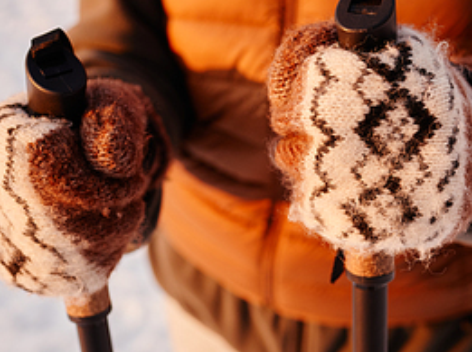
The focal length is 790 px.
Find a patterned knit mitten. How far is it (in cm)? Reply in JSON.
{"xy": [378, 141], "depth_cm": 38.9}
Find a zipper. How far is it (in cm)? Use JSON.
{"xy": [270, 253], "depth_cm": 61.5}
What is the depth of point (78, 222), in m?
0.447
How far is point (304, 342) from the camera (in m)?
0.632
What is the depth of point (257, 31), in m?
0.591
